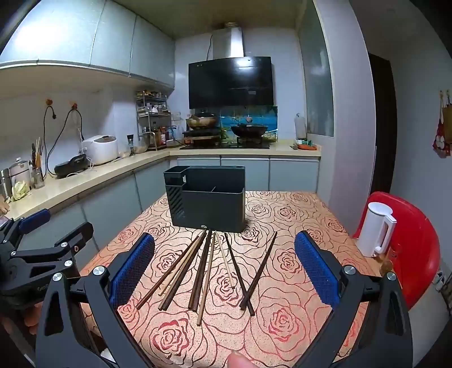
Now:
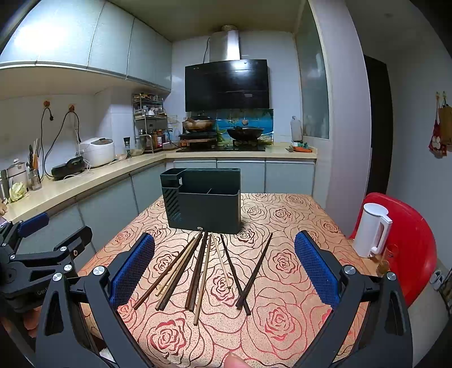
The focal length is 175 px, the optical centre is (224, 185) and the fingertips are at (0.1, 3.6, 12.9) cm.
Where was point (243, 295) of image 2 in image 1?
[247, 295]
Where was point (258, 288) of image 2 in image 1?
[262, 288]
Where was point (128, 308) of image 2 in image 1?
[130, 308]
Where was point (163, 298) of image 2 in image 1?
[166, 297]
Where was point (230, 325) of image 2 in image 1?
[233, 326]
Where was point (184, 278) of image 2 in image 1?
[188, 277]
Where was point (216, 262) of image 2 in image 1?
[220, 261]
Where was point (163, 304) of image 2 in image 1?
[166, 304]
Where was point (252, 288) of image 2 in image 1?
[257, 288]
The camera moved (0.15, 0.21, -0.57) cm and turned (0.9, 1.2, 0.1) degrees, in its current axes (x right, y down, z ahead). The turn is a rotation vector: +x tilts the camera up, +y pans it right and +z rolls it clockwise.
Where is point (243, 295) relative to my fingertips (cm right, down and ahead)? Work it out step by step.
Match in image 1: (247, 295)
Lens distortion: too large to triangulate
Estimated depth ≈ 25.7 cm
Right of the camera ≈ 3.3 cm
Down from the camera ≈ 18.8 cm
Offset = (right, down, depth) - fingertips = (3.3, 18.8, 25.7) - (0.1, 3.6, 12.9) = (3.2, 15.2, 12.8) cm
Between the fingers? no
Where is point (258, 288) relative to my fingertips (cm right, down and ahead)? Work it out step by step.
Match in image 1: (262, 288)
Lens distortion: too large to triangulate
Estimated depth ≈ 27.4 cm
Right of the camera ≈ 6.1 cm
Down from the camera ≈ 18.7 cm
Offset = (right, down, depth) - fingertips = (6.1, 18.7, 27.4) - (0.1, 3.6, 12.9) = (6.0, 15.1, 14.5) cm
Between the fingers? no
